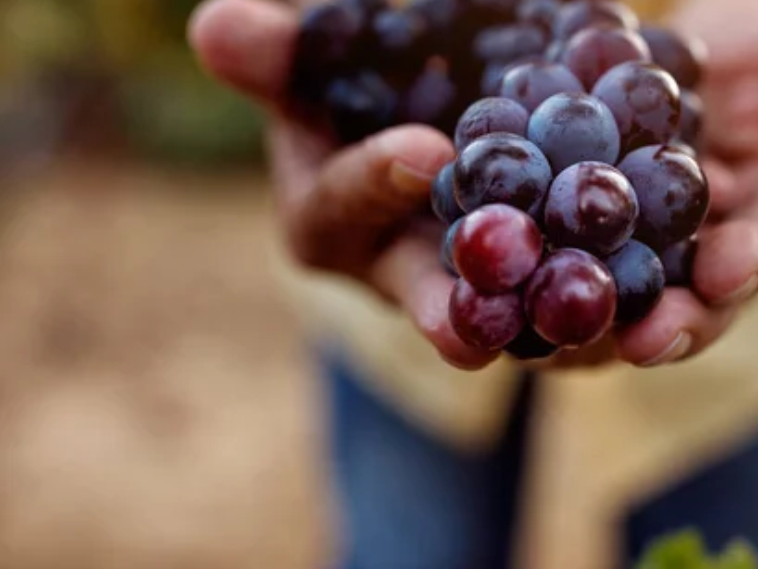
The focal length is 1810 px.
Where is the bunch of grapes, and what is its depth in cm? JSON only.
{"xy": [529, 126], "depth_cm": 41.4}
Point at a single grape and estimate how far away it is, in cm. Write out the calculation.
Location: (666, 193)
Edge pixels: (655, 145), (677, 241)
Apparent size = √((677 − 655)² + (241 − 145)²) = 98 px
Actual size ≈ 2.2 cm
Distance from the camera = focal length × actual size / apparent size = 1810 × 2.2 / 98 = 40.6 cm
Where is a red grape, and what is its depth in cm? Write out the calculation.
Location: (571, 299)
Edge pixels: (569, 249), (573, 345)
Apparent size = √((573 − 569)² + (345 − 249)²) = 96 px
Actual size ≈ 2.1 cm
Distance from the camera = focal length × actual size / apparent size = 1810 × 2.1 / 96 = 39.6 cm
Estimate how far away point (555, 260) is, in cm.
39.3
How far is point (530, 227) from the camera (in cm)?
39.5
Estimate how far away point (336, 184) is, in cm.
45.5
